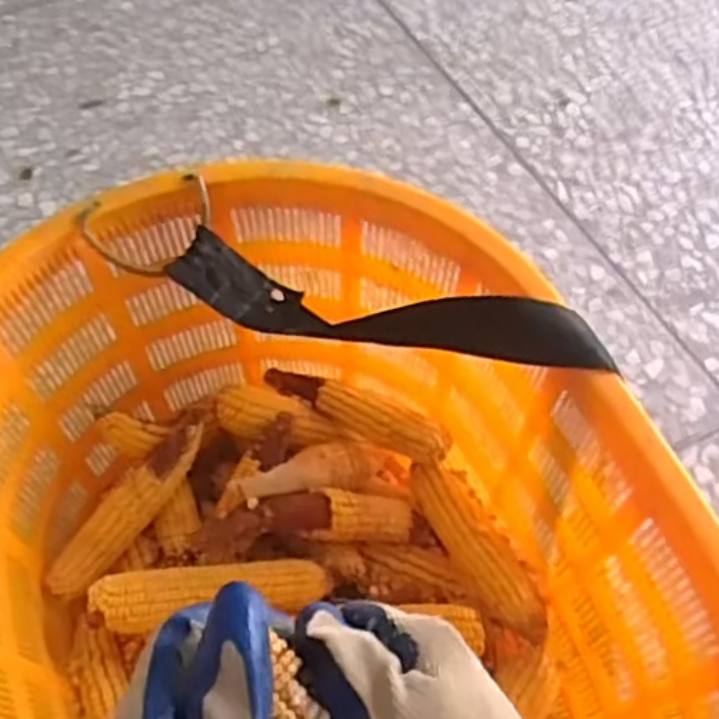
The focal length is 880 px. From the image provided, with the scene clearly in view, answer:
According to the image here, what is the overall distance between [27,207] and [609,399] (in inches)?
32.28

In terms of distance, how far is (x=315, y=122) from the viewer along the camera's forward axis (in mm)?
1206

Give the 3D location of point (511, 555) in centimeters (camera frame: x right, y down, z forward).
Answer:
(12.8, 16.6, 74.2)

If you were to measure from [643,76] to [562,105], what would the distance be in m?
0.14

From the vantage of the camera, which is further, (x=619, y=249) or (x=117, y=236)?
(x=619, y=249)

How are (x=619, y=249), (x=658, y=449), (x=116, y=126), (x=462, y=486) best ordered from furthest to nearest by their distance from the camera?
1. (x=116, y=126)
2. (x=619, y=249)
3. (x=462, y=486)
4. (x=658, y=449)

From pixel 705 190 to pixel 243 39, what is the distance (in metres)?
0.69

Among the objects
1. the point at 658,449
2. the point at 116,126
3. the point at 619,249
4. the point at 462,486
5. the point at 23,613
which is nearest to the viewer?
the point at 658,449

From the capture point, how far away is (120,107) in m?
1.23

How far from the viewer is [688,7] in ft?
4.47

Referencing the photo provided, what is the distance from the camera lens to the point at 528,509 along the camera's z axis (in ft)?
2.32

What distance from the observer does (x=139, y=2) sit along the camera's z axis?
54.44 inches

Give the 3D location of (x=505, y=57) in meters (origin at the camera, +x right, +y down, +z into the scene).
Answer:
(0.214, -0.442, 1.301)

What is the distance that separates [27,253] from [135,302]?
10.6 cm

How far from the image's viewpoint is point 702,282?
41.32 inches

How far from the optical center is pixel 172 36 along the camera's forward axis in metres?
1.33

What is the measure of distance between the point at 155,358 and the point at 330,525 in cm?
21.9

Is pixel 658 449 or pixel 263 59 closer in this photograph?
pixel 658 449

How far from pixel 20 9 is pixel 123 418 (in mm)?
924

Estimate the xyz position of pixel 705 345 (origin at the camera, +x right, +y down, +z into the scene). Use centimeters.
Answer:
(39.0, -1.6, 99.8)

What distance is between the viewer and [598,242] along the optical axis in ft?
3.59

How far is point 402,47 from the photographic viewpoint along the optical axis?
1.29m

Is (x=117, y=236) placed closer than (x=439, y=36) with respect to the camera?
Yes
